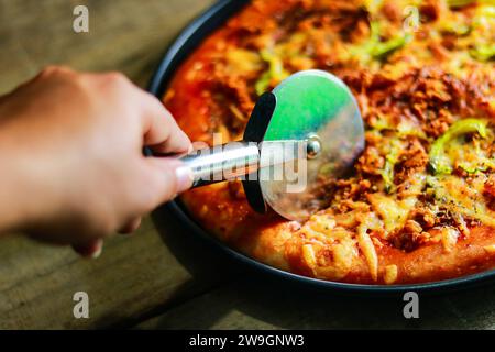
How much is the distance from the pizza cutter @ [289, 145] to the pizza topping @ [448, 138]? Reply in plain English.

I'd say 8.8 centimetres.

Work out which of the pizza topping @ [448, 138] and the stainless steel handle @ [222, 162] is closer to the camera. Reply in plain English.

the stainless steel handle

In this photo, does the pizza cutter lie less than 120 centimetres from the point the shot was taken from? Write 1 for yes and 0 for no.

1

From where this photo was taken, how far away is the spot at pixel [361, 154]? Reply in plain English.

Looks like 52.1 centimetres.

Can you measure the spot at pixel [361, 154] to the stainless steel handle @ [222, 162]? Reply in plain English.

My estimate is 11.3 centimetres.

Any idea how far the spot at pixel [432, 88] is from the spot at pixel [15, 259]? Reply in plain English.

They're about 23.5 centimetres apart.

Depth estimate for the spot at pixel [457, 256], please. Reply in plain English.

Close to 46.8 centimetres.

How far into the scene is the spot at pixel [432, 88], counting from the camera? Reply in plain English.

About 53.3 centimetres.

